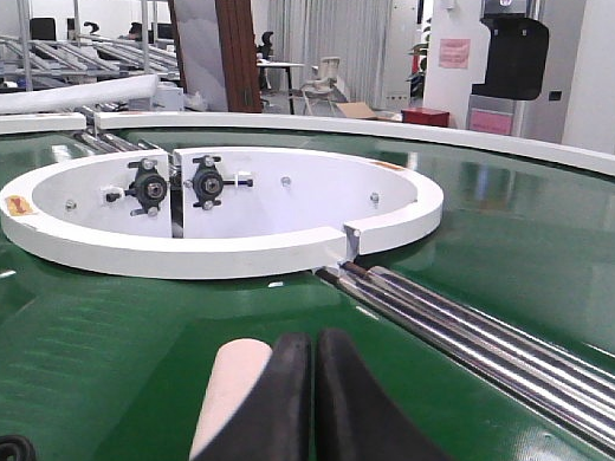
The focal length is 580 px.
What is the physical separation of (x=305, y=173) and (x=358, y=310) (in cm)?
59.6

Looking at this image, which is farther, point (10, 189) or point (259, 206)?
point (259, 206)

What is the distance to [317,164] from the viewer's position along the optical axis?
1139 mm

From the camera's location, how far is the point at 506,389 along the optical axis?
0.469 m

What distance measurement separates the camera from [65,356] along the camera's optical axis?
1.582ft

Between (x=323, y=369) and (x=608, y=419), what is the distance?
41.6 centimetres

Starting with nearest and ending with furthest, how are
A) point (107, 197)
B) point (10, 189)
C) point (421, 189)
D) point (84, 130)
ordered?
1. point (10, 189)
2. point (421, 189)
3. point (107, 197)
4. point (84, 130)

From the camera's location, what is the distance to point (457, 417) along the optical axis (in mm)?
425

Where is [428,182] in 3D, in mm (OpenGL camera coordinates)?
(195, 77, -938)

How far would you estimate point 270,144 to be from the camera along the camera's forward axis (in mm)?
1501

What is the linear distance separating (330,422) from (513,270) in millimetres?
669

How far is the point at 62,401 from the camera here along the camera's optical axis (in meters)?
0.427

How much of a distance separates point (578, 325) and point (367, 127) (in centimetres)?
116.6

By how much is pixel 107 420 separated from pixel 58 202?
55.9cm

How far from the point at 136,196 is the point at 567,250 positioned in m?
0.709

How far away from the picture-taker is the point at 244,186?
1157 mm

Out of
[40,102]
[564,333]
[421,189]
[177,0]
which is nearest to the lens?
[564,333]

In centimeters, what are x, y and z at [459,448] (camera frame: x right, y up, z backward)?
(10.1, -14.6, -39.4)

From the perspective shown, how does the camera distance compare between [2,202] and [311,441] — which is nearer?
[311,441]

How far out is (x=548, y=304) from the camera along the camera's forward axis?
2.038 feet

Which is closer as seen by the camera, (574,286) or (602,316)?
(602,316)

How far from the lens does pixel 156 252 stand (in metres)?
0.613

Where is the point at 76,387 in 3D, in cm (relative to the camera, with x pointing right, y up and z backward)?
(-17.3, -11.8, -44.4)
